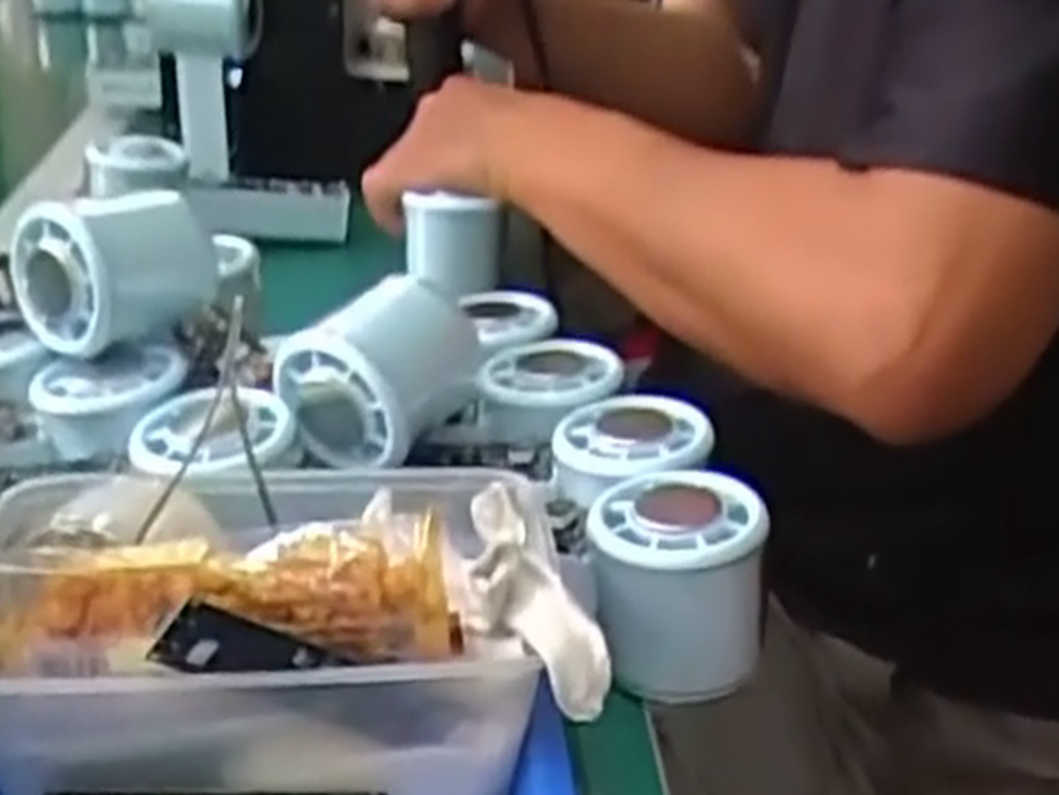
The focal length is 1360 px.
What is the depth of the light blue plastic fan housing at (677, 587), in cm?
44.4
